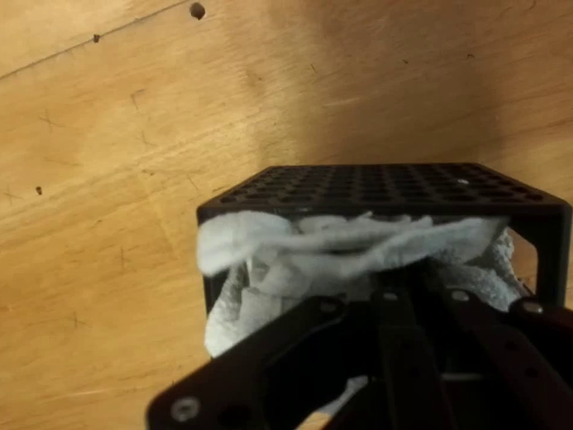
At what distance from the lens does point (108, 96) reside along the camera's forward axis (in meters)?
0.302

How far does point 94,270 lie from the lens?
1.097 feet

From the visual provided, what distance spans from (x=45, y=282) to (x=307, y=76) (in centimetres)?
24.7

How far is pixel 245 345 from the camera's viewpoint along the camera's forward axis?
0.104 meters

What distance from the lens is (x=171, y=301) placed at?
0.330 m

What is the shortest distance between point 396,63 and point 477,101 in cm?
5.5

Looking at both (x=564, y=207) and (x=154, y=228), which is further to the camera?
(x=154, y=228)

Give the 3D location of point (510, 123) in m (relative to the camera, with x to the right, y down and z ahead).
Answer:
(0.139, -0.057, 0.262)

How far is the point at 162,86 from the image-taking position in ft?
0.964

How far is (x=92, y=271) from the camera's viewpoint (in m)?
0.335

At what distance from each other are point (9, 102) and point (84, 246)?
109mm

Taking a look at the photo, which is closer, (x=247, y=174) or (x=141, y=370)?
(x=247, y=174)

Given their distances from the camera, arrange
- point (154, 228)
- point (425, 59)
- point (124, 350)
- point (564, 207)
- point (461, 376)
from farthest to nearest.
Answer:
point (124, 350) > point (154, 228) > point (425, 59) > point (564, 207) > point (461, 376)

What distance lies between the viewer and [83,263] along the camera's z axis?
1.098ft

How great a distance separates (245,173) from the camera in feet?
0.975

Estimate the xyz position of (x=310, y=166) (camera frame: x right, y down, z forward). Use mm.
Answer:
(15, -30, 270)

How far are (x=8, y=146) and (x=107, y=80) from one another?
9.0 centimetres

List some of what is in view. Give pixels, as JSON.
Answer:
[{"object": "box", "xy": [384, 189]}]
